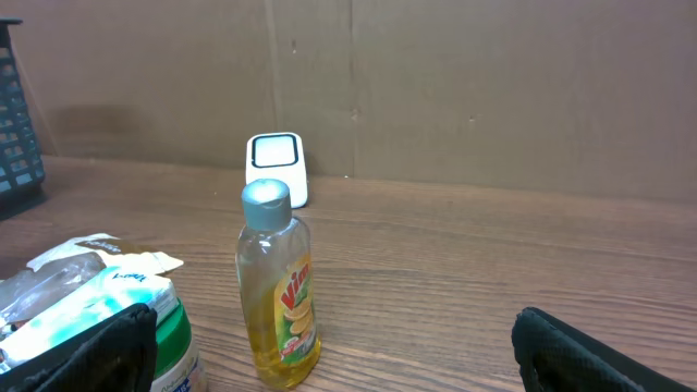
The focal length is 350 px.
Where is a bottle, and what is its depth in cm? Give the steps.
Position in the image: (274, 265)
Edge pixels: (240, 287), (311, 280)
Apparent span = √((311 − 240)² + (287 − 280)²) = 71 px
True span ≈ 5.0 cm
Distance = focal length × true span / apparent span = 350 × 5.0 / 71 = 24.6 cm
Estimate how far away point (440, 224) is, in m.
0.49
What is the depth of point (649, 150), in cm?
51.1
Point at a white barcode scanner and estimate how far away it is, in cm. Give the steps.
Position in the image: (274, 148)
Edge pixels: (246, 170), (305, 170)
Apparent span = 305 − 246 = 59 px
True span ≈ 8.9 cm
Distance = focal length × true span / apparent span = 350 × 8.9 / 59 = 52.8 cm
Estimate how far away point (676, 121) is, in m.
0.49
